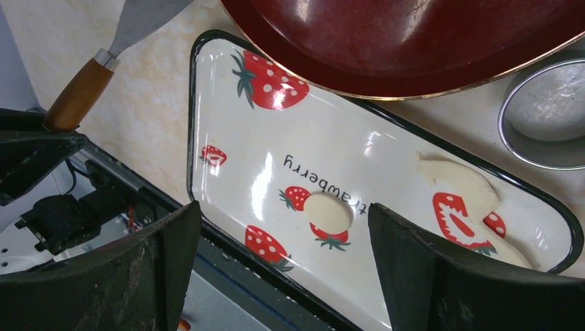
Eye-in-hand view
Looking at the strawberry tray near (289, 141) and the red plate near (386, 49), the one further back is the strawberry tray.
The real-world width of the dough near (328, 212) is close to five centimetres.
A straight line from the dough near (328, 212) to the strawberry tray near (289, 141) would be eight centimetres long.
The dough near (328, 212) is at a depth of thirty-one centimetres.
